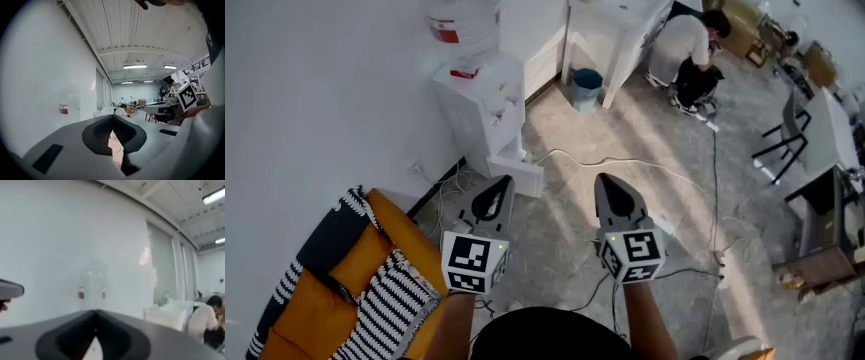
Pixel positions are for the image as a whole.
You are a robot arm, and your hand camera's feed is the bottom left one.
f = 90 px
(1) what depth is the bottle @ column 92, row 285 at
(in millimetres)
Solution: 735
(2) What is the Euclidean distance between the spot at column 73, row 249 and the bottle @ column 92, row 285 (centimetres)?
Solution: 44.8
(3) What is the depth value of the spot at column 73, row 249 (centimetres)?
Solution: 91.3
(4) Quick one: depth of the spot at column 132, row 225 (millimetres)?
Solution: 1494
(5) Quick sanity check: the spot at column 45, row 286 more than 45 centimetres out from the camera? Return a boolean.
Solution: true
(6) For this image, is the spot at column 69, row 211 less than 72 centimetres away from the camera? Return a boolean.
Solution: false
